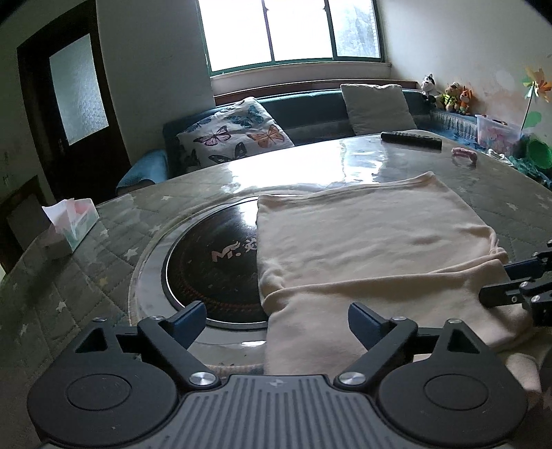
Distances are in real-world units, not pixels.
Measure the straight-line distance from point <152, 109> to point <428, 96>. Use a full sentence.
The distance separating point <152, 109> and point <428, 96> is roughly 7.8 feet.
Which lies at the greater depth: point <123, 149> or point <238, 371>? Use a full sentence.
Comparing point <238, 371> and point <123, 149>, the more distant object is point <123, 149>.
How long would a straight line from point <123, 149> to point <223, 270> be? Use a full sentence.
Going straight from point <123, 149> to point <223, 270> covers 6.6 feet.
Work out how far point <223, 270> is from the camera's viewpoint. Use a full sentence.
Looking through the camera, point <223, 270> is about 0.9 feet away.
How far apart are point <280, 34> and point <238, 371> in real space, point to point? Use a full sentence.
The 3D distance between point <280, 34> and point <238, 371> comes to 9.6 feet.
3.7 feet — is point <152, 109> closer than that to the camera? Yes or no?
No.
